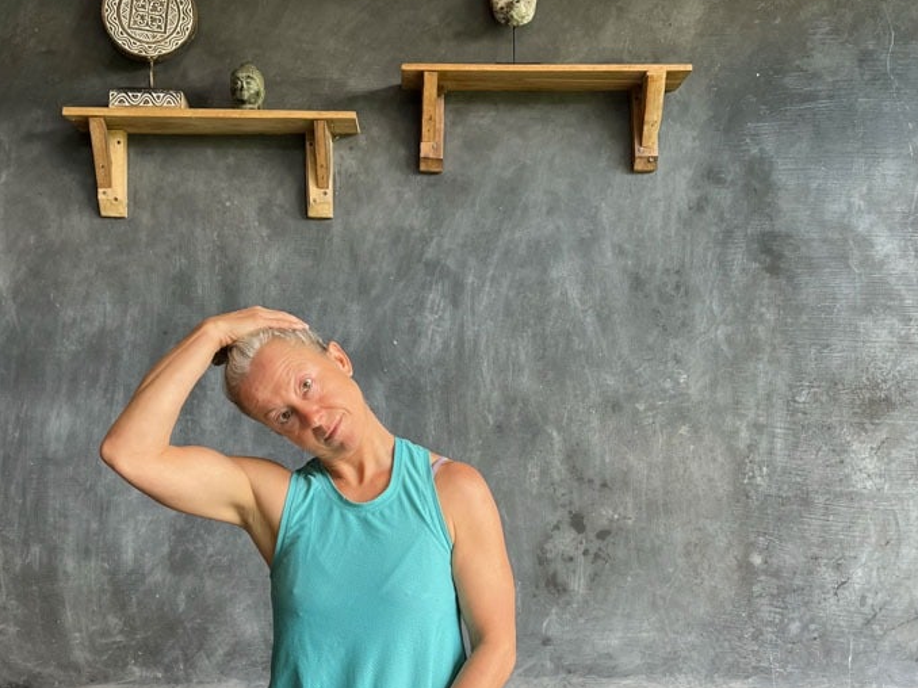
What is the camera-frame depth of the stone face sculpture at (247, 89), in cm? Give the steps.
Opposite edges: (247, 63), (247, 109)
True span across the view ≈ 13.8 cm
Apparent span = 109 - 63 = 46 px
Focal length ≈ 1060 px
Distance = focal length * true span / apparent span = 1060 * 13.8 / 46 = 318.0 cm
